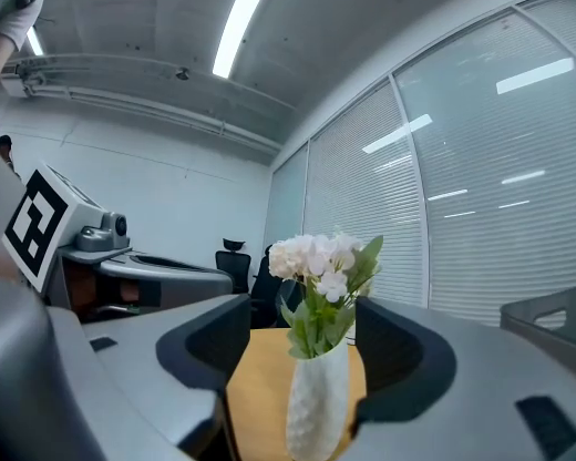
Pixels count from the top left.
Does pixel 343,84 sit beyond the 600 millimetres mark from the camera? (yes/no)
yes
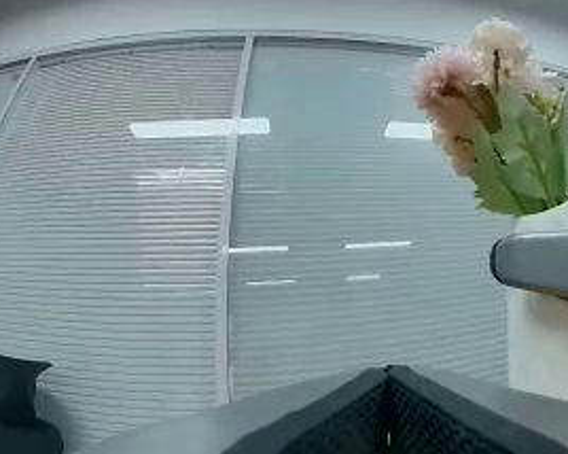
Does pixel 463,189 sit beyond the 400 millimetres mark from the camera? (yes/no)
yes
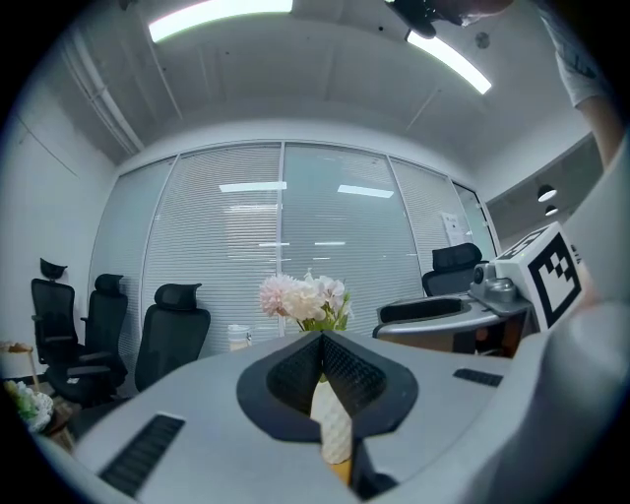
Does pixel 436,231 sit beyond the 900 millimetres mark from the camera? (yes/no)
yes
